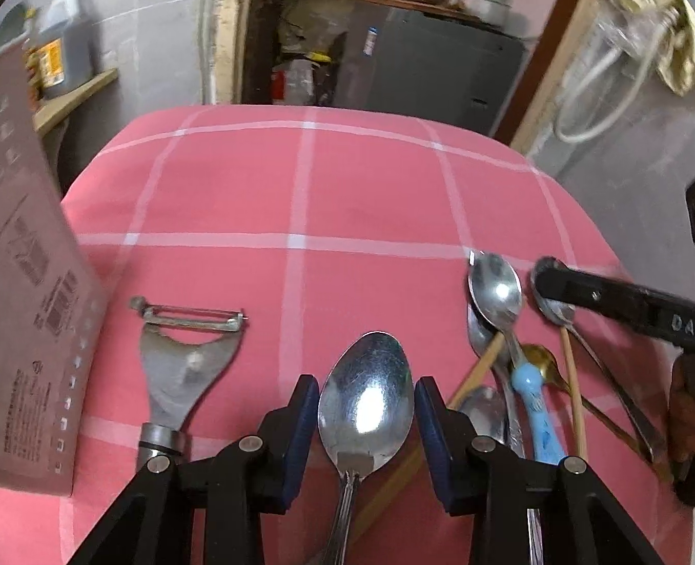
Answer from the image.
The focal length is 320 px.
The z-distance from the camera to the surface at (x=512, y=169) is 24cm.
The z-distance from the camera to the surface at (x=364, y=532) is 9cm.
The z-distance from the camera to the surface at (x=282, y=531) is 9cm.
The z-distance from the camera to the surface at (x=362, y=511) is 10cm.
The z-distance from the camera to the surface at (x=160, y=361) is 12cm.
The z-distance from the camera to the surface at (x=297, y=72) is 120cm.
